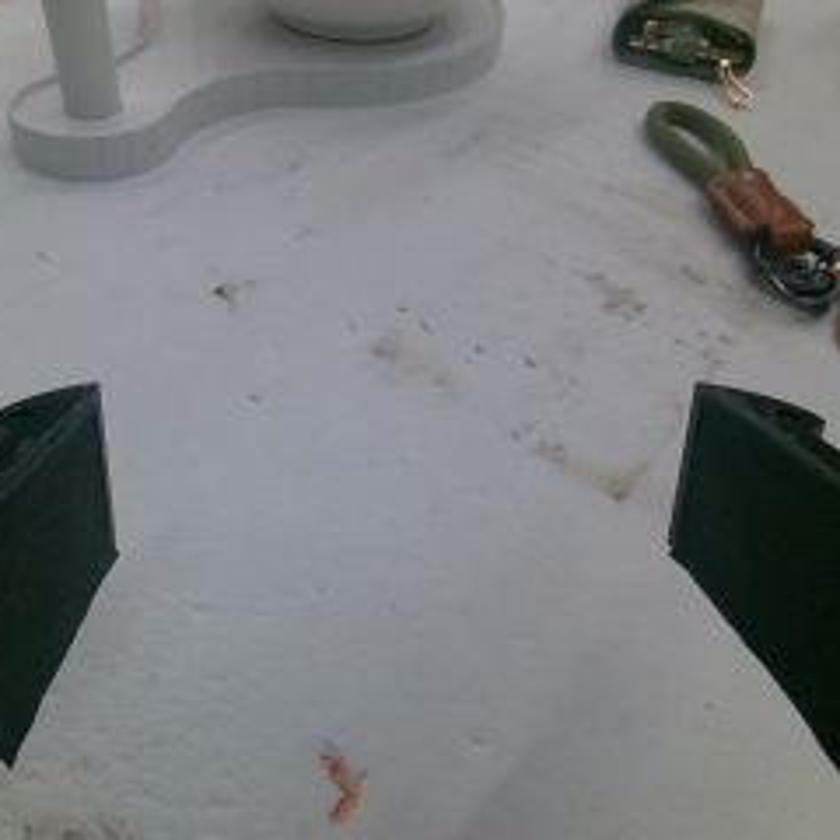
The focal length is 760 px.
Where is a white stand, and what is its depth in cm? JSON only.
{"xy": [229, 64], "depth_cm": 29.7}
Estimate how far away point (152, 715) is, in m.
0.136
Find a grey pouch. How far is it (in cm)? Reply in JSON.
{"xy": [677, 47], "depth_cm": 33.7}
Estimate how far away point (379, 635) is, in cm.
14.9
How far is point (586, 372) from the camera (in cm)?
20.3
